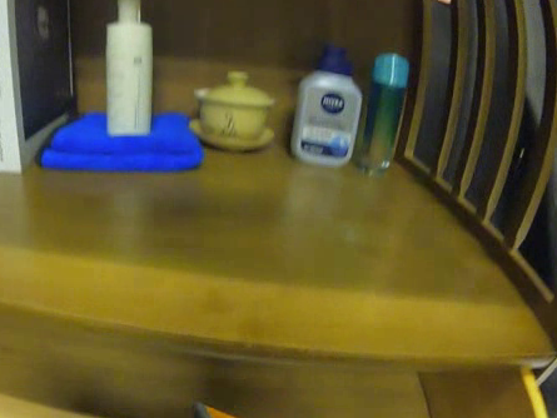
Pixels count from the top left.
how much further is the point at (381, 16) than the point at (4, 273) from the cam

about 27.0 cm

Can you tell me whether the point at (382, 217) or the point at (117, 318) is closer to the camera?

the point at (117, 318)

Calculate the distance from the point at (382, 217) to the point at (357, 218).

about 2.7 cm

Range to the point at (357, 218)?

about 31.6 cm

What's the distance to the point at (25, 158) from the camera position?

about 29.5 cm

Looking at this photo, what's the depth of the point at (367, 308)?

about 21.0 cm

